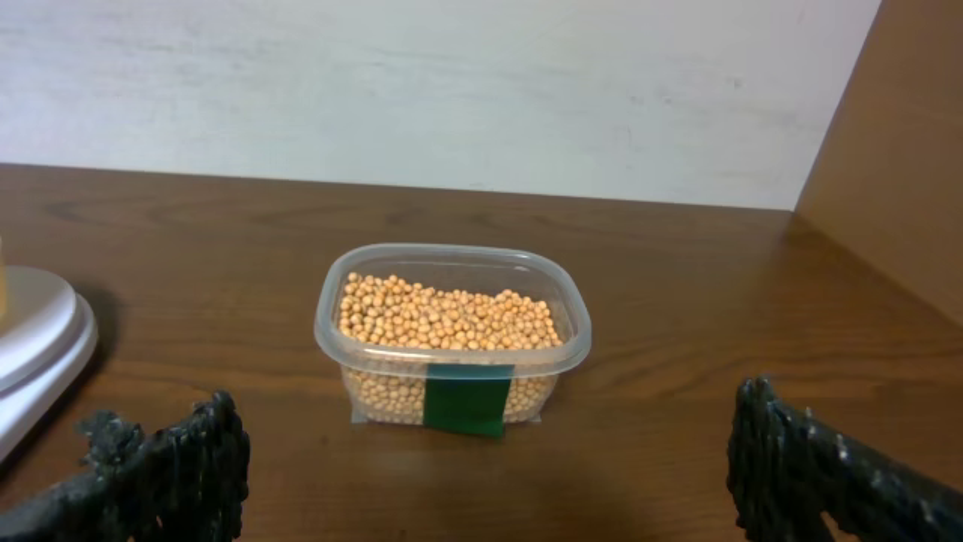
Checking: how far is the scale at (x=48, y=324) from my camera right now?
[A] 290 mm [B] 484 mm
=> A
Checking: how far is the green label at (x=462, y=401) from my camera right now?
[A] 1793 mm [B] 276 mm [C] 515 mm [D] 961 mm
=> B
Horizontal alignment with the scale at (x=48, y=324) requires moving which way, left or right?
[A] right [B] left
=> B
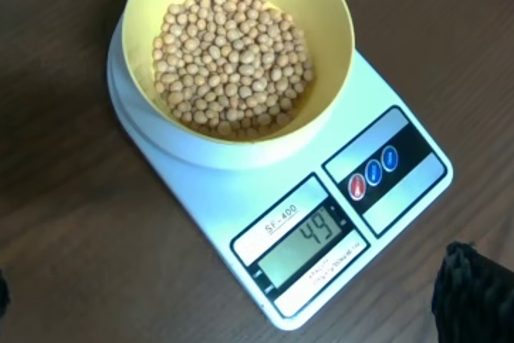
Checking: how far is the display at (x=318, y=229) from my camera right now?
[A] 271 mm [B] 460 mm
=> A
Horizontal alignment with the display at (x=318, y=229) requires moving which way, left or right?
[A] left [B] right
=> B
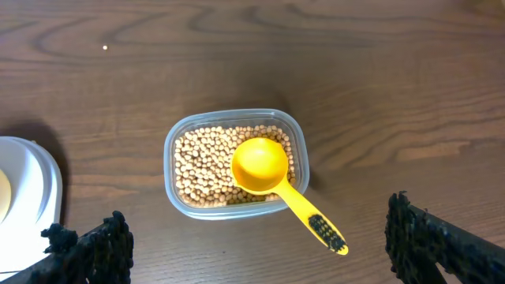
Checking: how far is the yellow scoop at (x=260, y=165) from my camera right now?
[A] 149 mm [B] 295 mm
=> B
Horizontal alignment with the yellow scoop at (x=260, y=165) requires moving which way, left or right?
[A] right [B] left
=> A
